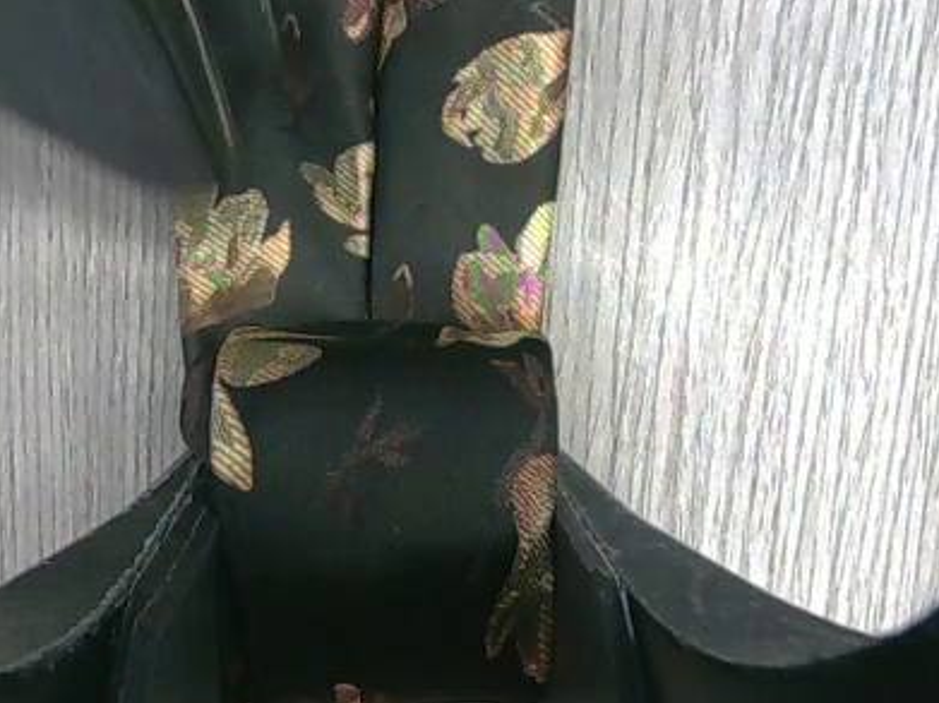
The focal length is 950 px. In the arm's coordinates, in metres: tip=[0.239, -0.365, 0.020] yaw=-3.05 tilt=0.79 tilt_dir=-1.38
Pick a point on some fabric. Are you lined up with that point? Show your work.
Fabric: pixel (385, 195)
Spot straight below the gripper: (384, 458)
Offset right in the image ≈ 0.003 m
Offset up in the image ≈ 0.041 m
Image right, in the arm's axes = (cos(yaw), sin(yaw)) = (cos(-3.05), sin(-3.05)) = (-0.996, -0.091)
Image up, in the arm's axes = (-sin(yaw), cos(yaw)) = (0.091, -0.996)
Move = offset right · image right + offset up · image up = 0.003 · (-0.996, -0.091) + 0.041 · (0.091, -0.996) = (0.001, -0.041) m
Goal = tip + move = (0.239, -0.365) + (0.001, -0.041) = (0.240, -0.406) m
Distance to move = √(0.001² + (-0.041)²) = 0.041 m
Lined up (within 0.02 m)? 0.041 ≥ 0.02, so no
